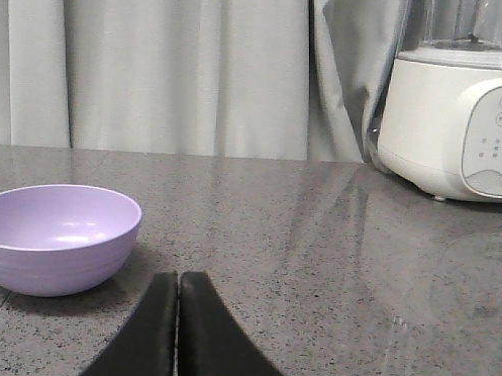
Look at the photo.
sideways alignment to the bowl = left 11 cm
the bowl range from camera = 44 cm
